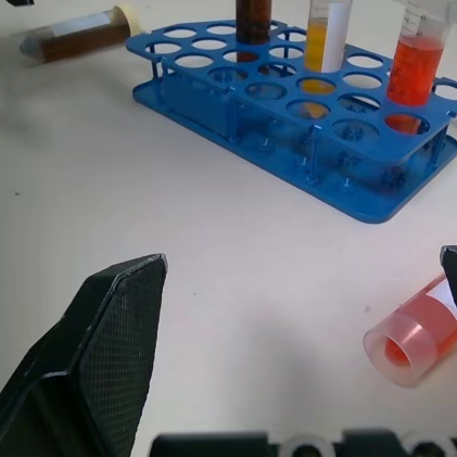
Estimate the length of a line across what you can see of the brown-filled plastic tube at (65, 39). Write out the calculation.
True span ~ 10.7 cm
Opposite edges: (21, 52), (135, 20)
Span in the image = sqrt((135 - 21)**2 + (52 - 20)**2) = 118 px
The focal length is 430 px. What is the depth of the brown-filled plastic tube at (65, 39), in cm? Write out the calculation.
Distance = focal length * true span / span in the image = 430 * 10.7 / 118 = 39.0 cm
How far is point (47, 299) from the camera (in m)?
0.208
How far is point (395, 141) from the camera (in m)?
0.243
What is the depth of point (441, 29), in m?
0.243
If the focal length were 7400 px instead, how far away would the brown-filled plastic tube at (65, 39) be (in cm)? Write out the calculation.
Distance = focal length * true span / span in the image = 7400 * 10.7 / 118 = 671.0 cm
